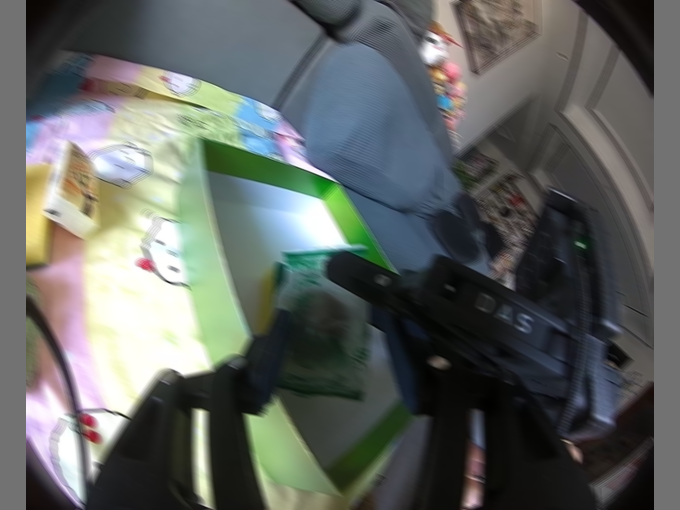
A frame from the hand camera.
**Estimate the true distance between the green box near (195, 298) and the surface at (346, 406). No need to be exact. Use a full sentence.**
The Euclidean distance from the green box near (195, 298) to the surface at (346, 406) measures 16 cm.

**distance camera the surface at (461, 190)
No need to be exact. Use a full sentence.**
The distance between the camera and the surface at (461, 190) comes out to 143 cm.

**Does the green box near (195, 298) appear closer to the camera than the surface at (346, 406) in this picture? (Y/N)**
Y

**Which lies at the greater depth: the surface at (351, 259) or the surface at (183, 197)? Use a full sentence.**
In terms of distance to the camera, between the surface at (351, 259) and the surface at (183, 197) the larger belongs to the surface at (183, 197).

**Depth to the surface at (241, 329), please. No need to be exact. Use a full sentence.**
From the lens, the surface at (241, 329) is about 11 cm away.

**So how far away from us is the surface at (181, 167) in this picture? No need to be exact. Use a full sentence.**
In camera coordinates, the surface at (181, 167) has a depth of 23 cm.

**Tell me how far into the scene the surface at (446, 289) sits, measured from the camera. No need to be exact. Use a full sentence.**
Relative to the camera, the surface at (446, 289) sits at a depth of 7 cm.

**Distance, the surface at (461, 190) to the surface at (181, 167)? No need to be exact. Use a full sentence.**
The distance separating the surface at (461, 190) and the surface at (181, 167) is roughly 160 cm.

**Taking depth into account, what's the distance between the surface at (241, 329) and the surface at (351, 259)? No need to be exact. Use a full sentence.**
Taking depth into account, the surface at (241, 329) and the surface at (351, 259) are 7 cm apart.

